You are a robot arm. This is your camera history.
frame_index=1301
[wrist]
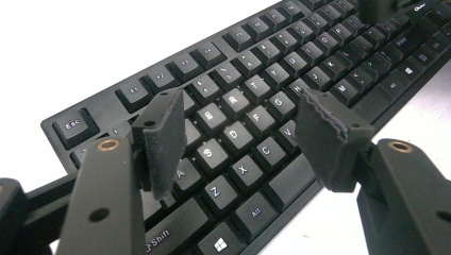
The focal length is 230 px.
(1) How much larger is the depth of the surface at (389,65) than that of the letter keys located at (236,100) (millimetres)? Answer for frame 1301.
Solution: 32
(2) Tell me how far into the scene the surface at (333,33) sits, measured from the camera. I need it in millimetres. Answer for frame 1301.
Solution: 183
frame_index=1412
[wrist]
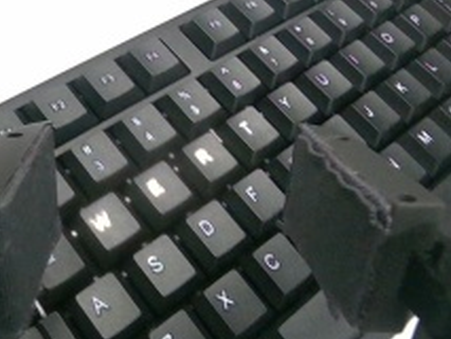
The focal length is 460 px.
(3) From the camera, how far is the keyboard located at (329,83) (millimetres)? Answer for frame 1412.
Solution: 171
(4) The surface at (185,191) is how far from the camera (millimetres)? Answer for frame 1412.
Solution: 135
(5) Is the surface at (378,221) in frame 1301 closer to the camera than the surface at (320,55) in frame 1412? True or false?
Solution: True
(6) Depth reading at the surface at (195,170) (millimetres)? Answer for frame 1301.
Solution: 123
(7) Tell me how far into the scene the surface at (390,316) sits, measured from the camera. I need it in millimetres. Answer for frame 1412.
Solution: 86
